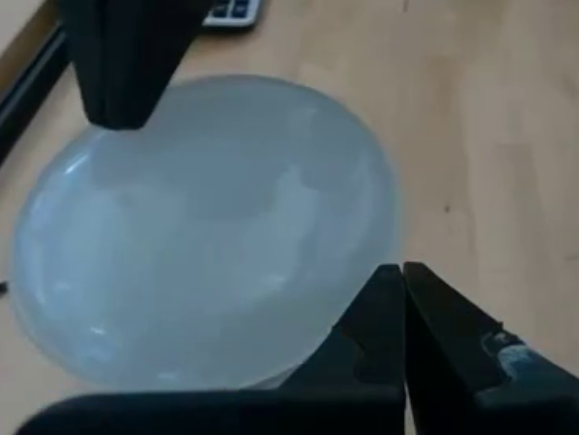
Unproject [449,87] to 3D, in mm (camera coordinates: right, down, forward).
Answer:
(123, -100, 378)

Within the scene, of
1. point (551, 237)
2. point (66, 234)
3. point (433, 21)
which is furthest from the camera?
point (433, 21)

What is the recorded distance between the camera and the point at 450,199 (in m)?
0.316

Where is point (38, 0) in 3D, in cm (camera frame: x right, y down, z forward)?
(-25.4, -22.1, 54.6)

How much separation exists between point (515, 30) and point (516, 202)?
190mm

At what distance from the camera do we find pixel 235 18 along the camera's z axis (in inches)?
17.82

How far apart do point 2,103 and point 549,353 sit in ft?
1.388

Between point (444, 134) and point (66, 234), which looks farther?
point (444, 134)

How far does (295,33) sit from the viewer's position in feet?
1.479

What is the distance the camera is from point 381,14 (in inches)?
17.69

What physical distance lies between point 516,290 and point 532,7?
29.1 cm

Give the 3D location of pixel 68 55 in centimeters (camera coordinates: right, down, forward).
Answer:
(-19.3, -14.2, 47.0)

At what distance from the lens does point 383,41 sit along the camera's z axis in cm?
42.5

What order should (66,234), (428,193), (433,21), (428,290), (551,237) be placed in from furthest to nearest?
1. (433,21)
2. (428,193)
3. (551,237)
4. (66,234)
5. (428,290)

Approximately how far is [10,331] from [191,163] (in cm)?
24.2

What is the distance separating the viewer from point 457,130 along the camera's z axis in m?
0.351

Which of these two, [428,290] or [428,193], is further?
[428,193]

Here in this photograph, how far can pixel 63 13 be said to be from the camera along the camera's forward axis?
0.120 metres

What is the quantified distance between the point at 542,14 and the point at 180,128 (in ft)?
1.347

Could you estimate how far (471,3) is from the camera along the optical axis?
440 millimetres

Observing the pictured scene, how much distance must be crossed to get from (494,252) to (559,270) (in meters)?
0.037

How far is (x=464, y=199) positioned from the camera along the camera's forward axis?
0.314 meters

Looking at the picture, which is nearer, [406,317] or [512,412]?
[512,412]
